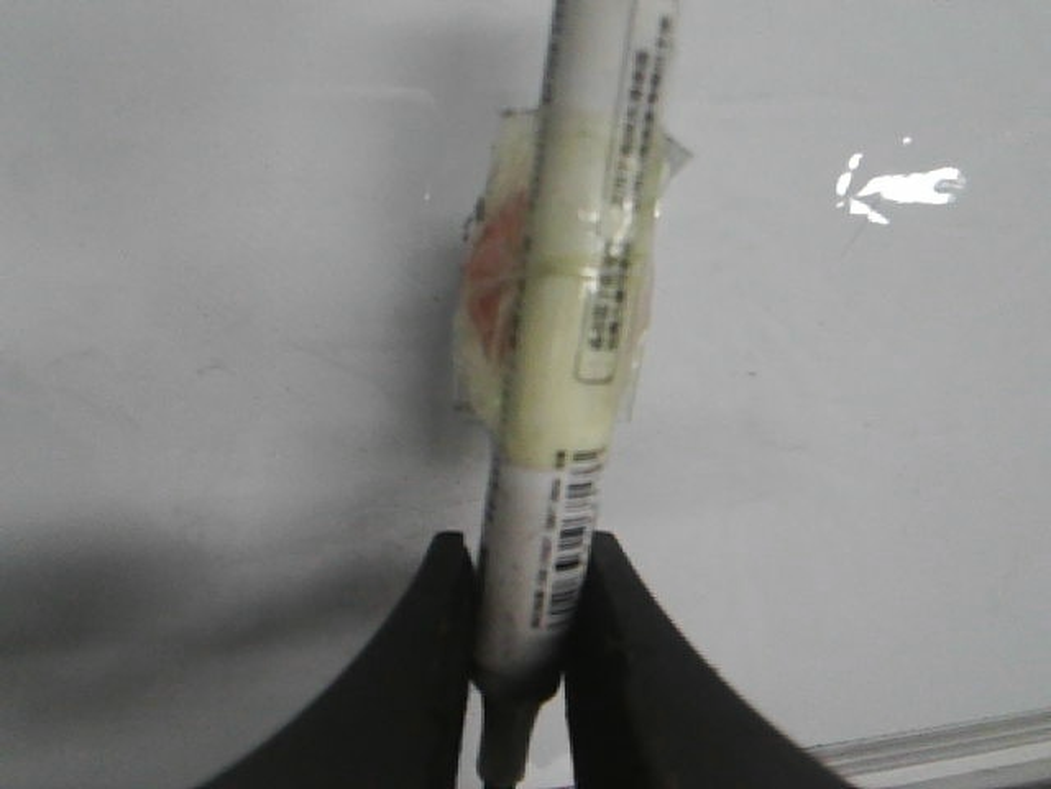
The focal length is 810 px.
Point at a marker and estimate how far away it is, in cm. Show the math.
Position in the image: (578, 319)
Opposite edges: (504, 383), (620, 399)
Size in the image = sqrt((620 - 504)^2 + (399 - 383)^2) = 117 px
True size ≈ 1.5 cm
Depth = focal length * true size / size in the image = 810 * 1.5 / 117 = 10.4 cm
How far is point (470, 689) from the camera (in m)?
0.094
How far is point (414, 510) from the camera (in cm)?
15.7
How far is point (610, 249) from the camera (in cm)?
9.8
